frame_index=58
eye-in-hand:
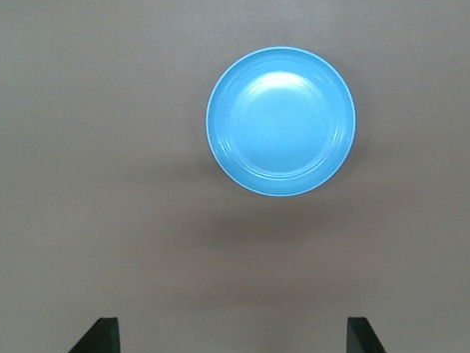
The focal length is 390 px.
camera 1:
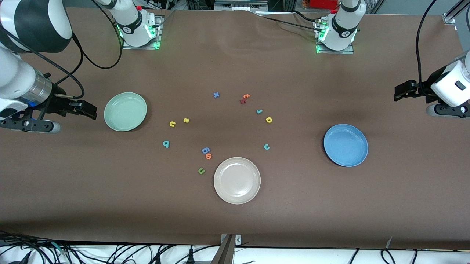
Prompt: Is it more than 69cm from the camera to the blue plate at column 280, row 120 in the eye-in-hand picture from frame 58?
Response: no

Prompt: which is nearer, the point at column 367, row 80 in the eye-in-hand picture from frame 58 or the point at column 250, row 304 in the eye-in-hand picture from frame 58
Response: the point at column 367, row 80 in the eye-in-hand picture from frame 58

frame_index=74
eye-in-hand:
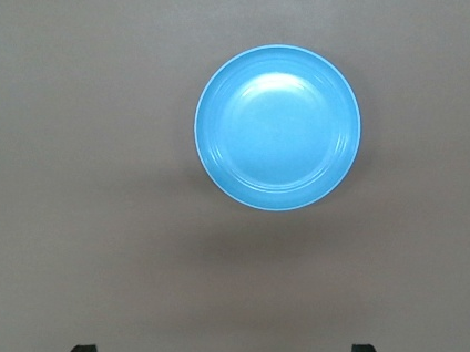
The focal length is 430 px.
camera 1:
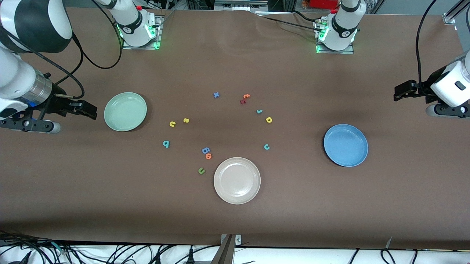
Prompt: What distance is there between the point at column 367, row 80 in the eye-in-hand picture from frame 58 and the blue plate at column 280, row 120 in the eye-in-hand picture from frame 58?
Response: 12.8cm

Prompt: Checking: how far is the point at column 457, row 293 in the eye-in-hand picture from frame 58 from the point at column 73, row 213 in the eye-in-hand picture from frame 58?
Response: 59.7cm

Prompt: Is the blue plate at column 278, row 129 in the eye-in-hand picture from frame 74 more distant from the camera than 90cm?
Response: no

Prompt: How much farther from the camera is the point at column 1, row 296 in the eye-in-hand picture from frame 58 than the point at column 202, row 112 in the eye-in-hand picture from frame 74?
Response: 11.9cm

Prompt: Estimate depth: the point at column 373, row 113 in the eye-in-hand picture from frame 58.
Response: 51.8cm

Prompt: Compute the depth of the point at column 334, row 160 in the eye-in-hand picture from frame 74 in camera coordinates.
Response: 52.3cm

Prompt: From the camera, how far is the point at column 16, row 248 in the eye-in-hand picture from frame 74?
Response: 58.9cm

